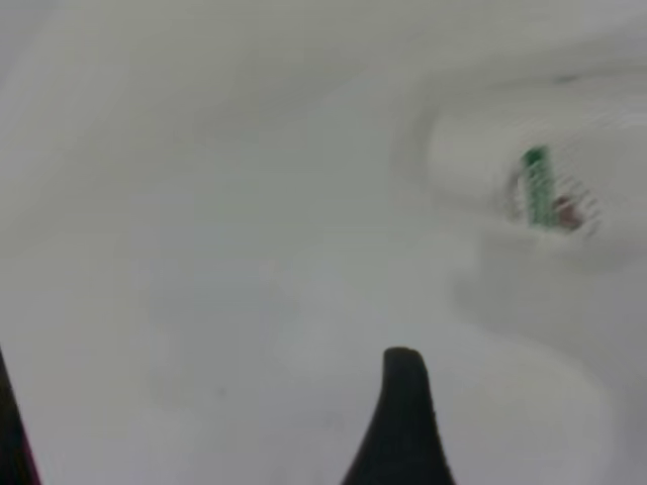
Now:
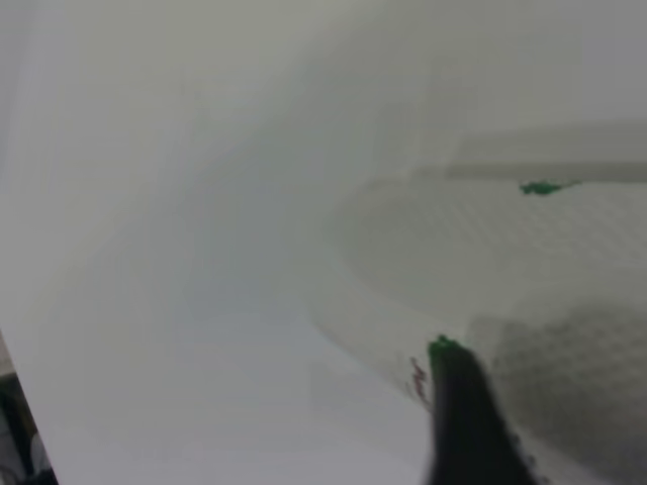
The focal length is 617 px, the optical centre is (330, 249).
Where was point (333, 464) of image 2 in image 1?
[322, 305]
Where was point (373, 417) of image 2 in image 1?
[360, 267]
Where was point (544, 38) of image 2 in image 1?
[501, 36]
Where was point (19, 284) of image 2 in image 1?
[9, 192]
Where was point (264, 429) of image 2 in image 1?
[265, 289]
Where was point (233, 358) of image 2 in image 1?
[246, 237]
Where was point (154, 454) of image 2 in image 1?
[145, 327]
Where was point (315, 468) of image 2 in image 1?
[307, 311]
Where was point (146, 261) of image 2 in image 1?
[172, 166]
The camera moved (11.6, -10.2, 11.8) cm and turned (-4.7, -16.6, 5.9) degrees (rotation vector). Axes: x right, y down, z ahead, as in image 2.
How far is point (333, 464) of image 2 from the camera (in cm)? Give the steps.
Match in image 1: (322, 305)
Lens distortion: small
Without the rotation = (322, 305) rotated by (4.7, 16.6, -5.9) degrees = (508, 246)
Disparity in y = 246 − 464 = -218 px
Pixels from centre = 246 − 249 = -3 px
Depth = (focal length × move down − pixels from centre × move ahead) / disparity = (617 × (-10.2) − (-3) × 11.8) / (-218) = (-6293.4 − (-35.4)) / (-218) = -6258 / (-218) = 28.7 cm
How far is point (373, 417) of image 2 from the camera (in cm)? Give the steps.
Match in image 1: (360, 267)
Lens distortion: small
Without the rotation = (360, 267) rotated by (4.7, 16.6, -5.9) degrees = (546, 203)
Disparity in y = 203 − 417 = -214 px
Pixels from centre = 203 − 249 = -46 px
Depth = (focal length × move down − pixels from centre × move ahead) / disparity = (617 × (-10.2) − (-46) × 11.8) / (-214) = (-6293.4 − (-542.8)) / (-214) = -5750.6 / (-214) = 26.9 cm
